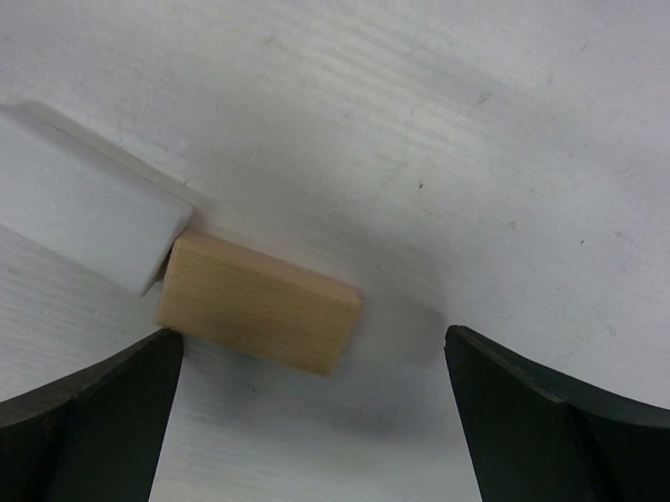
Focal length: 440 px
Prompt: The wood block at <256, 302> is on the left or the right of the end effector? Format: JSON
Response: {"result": "left"}

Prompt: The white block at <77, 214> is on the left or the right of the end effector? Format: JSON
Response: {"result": "left"}

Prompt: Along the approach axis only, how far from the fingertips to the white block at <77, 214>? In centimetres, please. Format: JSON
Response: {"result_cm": 1.0}

